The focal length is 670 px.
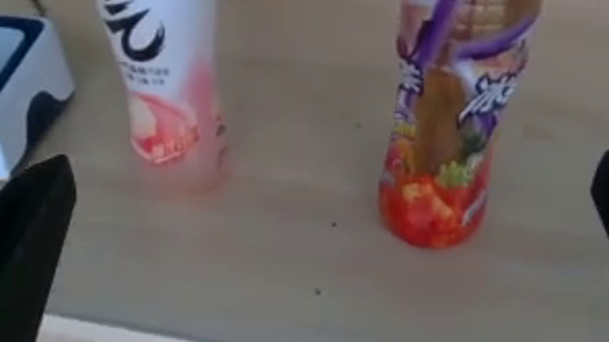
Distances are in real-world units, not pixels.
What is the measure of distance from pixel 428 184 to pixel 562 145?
6.78 inches

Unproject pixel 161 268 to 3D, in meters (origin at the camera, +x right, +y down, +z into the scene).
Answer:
(-0.089, 0.061, 0.413)

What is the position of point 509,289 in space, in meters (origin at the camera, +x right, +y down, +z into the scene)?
(0.121, 0.071, 0.402)

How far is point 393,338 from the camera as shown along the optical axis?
374 mm

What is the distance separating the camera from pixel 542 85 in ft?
1.82

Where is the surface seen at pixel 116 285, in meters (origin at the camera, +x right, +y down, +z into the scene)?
(-0.114, 0.069, 0.403)

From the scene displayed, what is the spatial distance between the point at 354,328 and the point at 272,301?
0.167ft

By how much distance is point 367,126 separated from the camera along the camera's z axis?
0.51 m

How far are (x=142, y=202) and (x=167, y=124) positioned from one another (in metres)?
0.08

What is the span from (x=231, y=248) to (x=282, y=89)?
17.1 centimetres

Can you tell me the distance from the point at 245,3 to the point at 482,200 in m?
0.34

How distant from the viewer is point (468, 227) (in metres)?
0.41

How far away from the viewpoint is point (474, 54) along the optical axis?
1.016 feet

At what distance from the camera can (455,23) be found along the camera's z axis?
30.3 cm

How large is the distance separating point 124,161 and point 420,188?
220mm

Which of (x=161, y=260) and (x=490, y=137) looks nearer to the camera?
(x=490, y=137)

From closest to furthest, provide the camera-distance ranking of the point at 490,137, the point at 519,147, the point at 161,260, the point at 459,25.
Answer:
the point at 459,25 < the point at 490,137 < the point at 161,260 < the point at 519,147

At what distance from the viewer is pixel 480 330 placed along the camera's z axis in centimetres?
38.0

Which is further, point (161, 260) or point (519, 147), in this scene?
point (519, 147)

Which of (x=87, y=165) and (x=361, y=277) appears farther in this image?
(x=87, y=165)

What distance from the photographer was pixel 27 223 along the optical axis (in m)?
0.10

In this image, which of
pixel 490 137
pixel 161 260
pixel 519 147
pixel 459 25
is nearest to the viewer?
pixel 459 25

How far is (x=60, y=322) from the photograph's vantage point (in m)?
0.39
